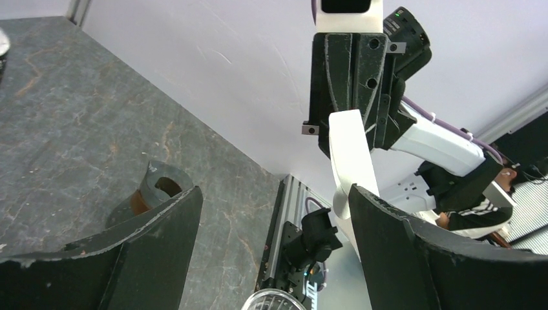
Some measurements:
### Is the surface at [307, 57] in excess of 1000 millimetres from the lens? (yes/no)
No.

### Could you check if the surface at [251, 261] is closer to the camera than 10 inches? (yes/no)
No.

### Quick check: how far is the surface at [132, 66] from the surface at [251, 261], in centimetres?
That's roughly 59.3 centimetres.

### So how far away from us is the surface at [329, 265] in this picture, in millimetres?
The surface at [329, 265] sits about 719 millimetres away.

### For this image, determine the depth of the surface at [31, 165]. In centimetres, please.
The surface at [31, 165] sits about 41.4 centimetres away.

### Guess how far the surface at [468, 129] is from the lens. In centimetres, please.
Close to 75.2 centimetres.

